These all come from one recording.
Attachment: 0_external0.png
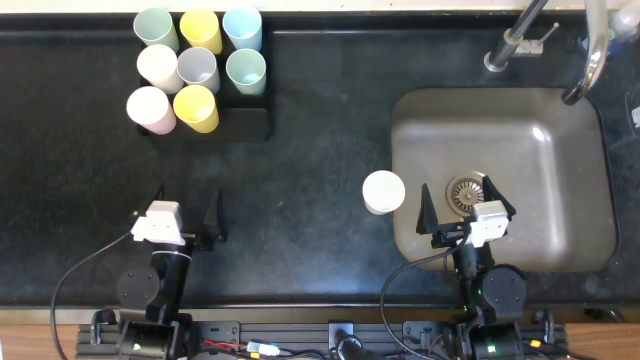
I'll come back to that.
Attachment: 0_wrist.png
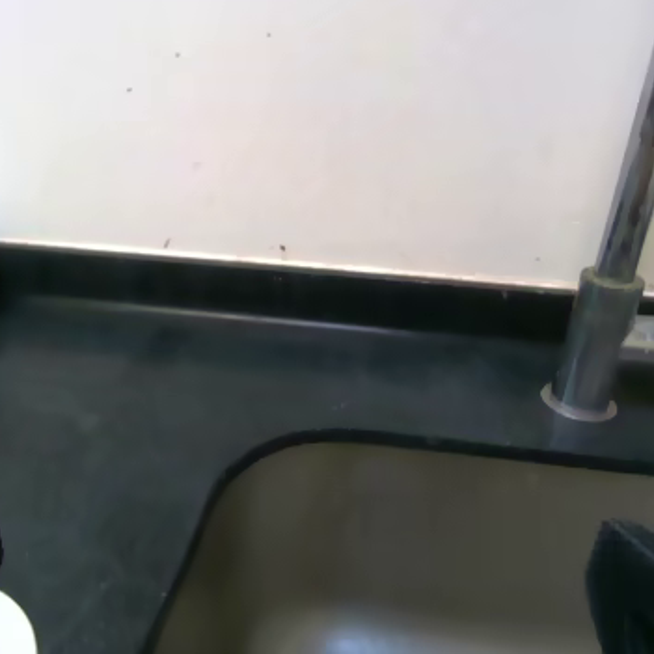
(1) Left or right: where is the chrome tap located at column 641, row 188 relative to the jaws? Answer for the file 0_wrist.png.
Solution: From what I can see, right.
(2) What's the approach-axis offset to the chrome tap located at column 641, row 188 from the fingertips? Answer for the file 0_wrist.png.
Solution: Approx. 0.267 metres.
